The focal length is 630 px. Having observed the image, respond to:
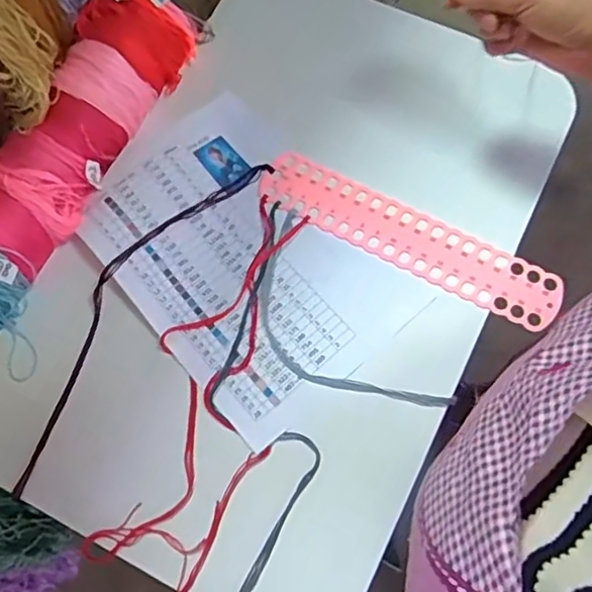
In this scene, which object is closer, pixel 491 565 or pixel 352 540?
pixel 491 565

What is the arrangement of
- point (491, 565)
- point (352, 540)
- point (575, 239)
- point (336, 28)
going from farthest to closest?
point (575, 239) → point (336, 28) → point (352, 540) → point (491, 565)

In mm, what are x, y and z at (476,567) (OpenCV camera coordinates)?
(76, 115, 267)

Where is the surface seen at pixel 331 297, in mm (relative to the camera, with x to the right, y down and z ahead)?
(32, 1, 569)

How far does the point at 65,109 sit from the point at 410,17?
1.162 feet

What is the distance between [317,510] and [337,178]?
0.303 meters

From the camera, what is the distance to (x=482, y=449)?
0.309 meters

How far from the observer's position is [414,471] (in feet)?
1.739

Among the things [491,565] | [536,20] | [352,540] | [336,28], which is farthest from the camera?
[336,28]

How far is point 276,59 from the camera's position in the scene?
0.638 meters

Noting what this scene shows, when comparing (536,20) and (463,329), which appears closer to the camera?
(536,20)

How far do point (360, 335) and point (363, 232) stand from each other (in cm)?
9.8

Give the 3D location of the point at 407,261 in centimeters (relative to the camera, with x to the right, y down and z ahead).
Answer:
(10.2, -3.2, 57.6)

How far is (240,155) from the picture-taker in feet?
2.023

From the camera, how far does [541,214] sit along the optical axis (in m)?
1.459

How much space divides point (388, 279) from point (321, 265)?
0.062 meters

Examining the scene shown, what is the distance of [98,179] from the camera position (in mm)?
589

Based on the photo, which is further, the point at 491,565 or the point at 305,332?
the point at 305,332

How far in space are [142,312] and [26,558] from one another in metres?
0.387

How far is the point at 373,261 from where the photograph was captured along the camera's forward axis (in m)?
0.578

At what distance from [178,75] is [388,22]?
220 millimetres

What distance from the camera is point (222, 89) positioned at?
0.631m

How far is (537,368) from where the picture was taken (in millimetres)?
311
